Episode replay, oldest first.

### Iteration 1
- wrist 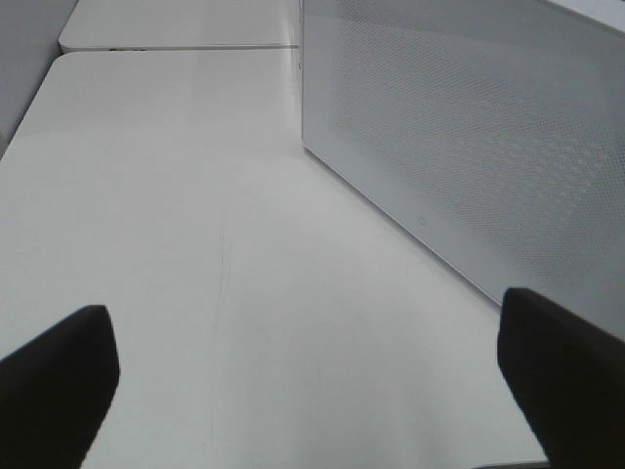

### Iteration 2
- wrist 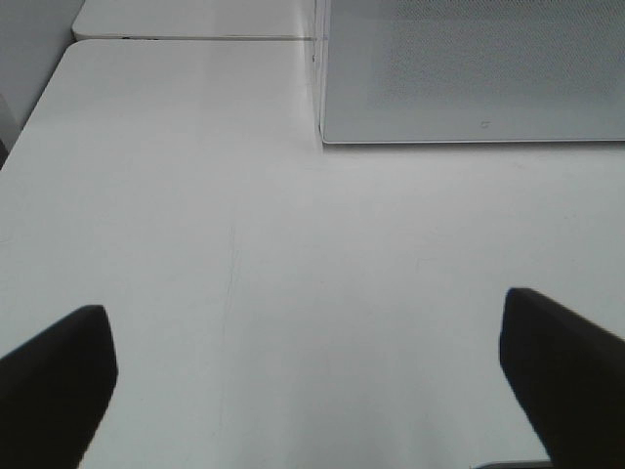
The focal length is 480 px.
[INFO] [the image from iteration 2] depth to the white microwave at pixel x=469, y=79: 0.47 meters.
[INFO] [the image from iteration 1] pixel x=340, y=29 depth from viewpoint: 0.40 meters.
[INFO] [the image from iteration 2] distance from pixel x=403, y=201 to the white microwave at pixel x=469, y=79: 0.13 meters.
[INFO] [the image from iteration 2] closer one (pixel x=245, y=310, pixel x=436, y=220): Pixel x=245, y=310.
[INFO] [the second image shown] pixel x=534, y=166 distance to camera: 0.51 meters.
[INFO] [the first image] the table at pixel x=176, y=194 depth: 0.50 meters.
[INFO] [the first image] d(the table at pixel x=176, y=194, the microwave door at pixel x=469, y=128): 0.30 meters.
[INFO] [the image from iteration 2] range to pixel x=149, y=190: 0.49 meters.
